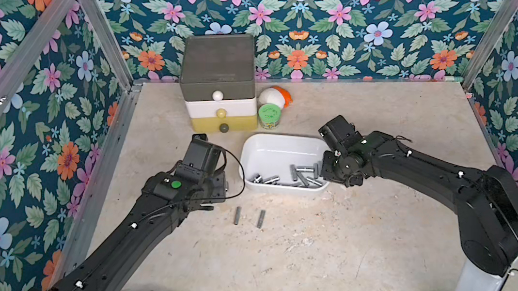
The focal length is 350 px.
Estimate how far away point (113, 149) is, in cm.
107.4
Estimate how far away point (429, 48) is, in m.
1.168
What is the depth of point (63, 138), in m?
0.930
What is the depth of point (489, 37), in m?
1.089
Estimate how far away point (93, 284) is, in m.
0.433
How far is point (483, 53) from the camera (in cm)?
114.8
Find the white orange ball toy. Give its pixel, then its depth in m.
(276, 95), 1.127 m
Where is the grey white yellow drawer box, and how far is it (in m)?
(218, 80), 0.942 m
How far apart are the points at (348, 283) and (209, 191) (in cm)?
40.1
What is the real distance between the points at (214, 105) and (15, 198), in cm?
49.8
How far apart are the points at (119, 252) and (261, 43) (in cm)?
80.7
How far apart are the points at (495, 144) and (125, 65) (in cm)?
123.6
